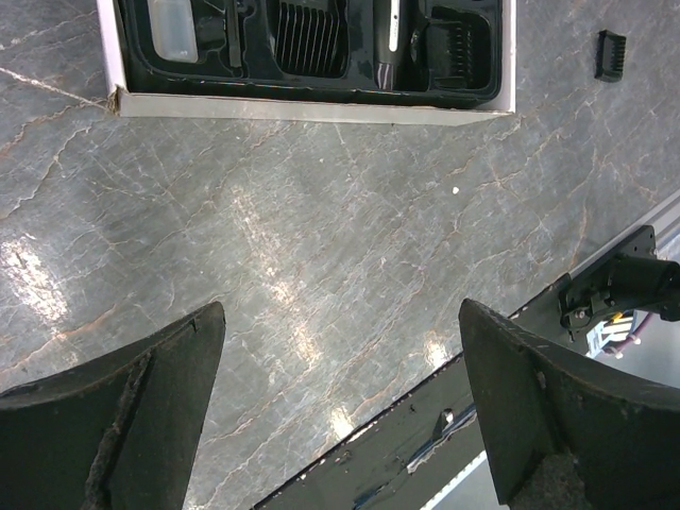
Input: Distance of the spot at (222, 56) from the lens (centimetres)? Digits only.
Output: 21.6
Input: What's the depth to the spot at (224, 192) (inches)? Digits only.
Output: 10.9
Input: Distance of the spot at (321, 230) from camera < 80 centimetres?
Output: yes
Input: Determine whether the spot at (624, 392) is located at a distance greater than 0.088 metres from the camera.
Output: no
